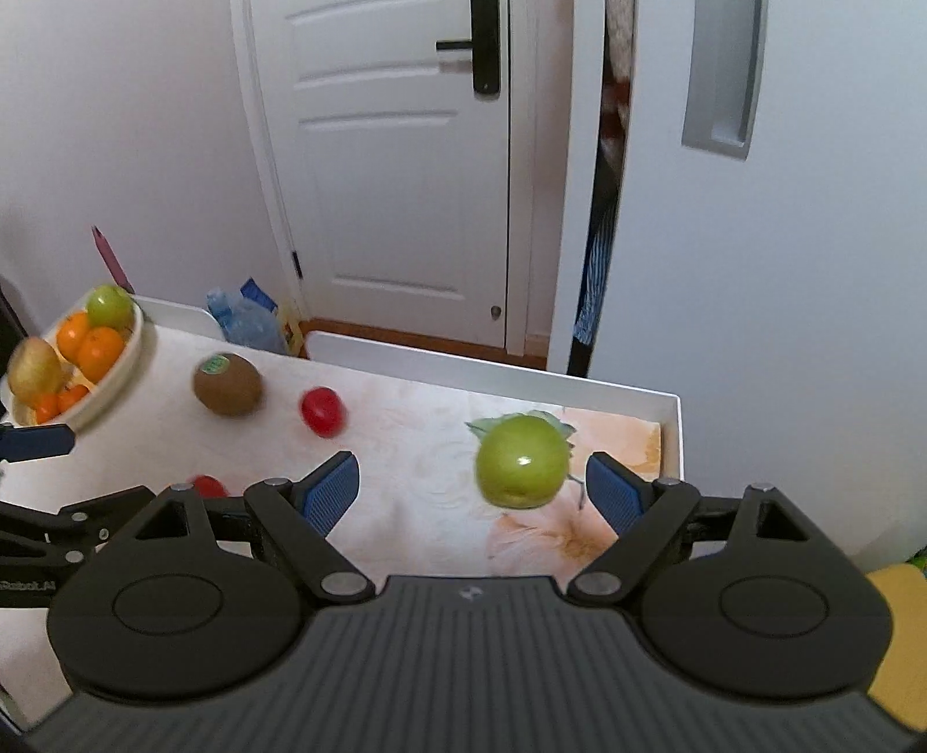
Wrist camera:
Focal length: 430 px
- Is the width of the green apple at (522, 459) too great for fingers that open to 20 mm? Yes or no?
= Yes.
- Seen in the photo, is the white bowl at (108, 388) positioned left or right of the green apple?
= left
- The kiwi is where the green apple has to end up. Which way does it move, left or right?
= left
